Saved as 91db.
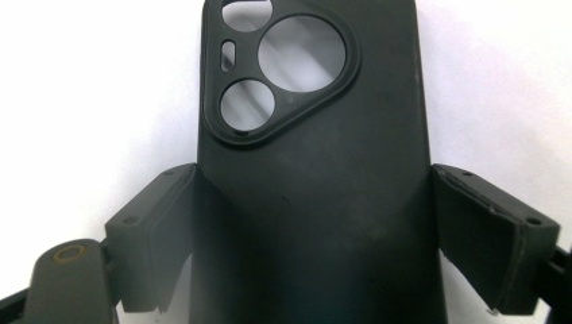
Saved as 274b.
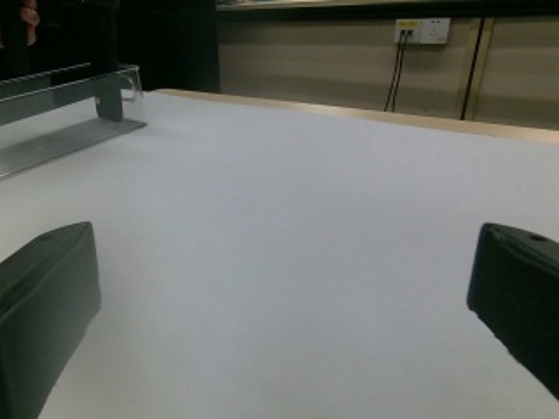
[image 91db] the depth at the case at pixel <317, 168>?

8.6 centimetres.

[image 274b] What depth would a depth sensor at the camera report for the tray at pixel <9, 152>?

34.4 centimetres or so.

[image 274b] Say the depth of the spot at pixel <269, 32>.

Somewhere near 157.9 centimetres.

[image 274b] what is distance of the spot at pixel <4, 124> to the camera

It's 33.3 centimetres away.

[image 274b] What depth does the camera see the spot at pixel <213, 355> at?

The camera is 17.8 centimetres from the spot at pixel <213, 355>.

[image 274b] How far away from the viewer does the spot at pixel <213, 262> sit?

23.7 centimetres from the camera.

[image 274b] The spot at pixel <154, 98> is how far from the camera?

That's 59.8 centimetres.

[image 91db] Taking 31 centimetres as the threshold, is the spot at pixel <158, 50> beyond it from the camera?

No

